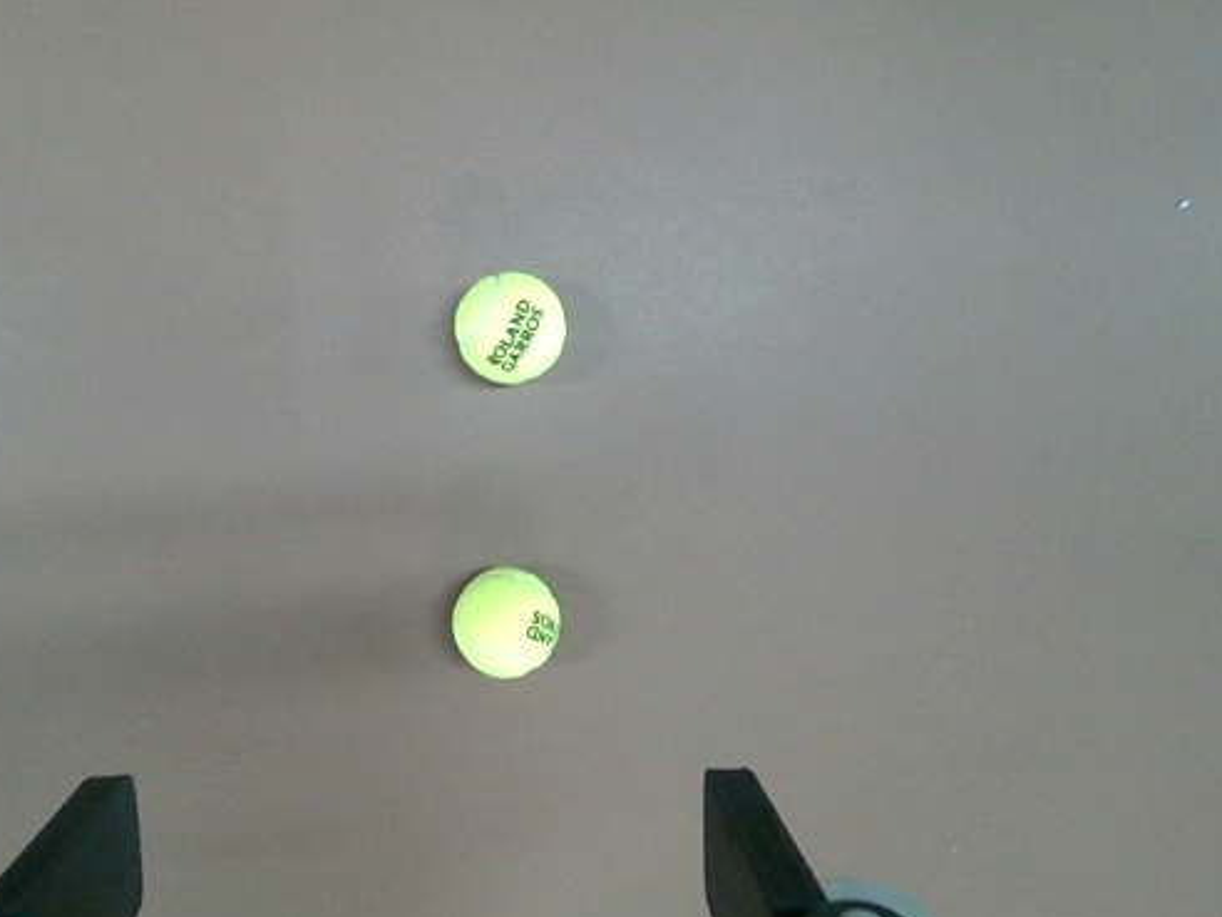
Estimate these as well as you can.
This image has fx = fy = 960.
Does the ball seen at 510,324 measure less than 20 cm from side to side? (Y/N)
Answer:
Y.
Where along the depth axis is the ball seen at 510,324, counting from the camera, in centimeters?
Answer:
About 56.9 cm.
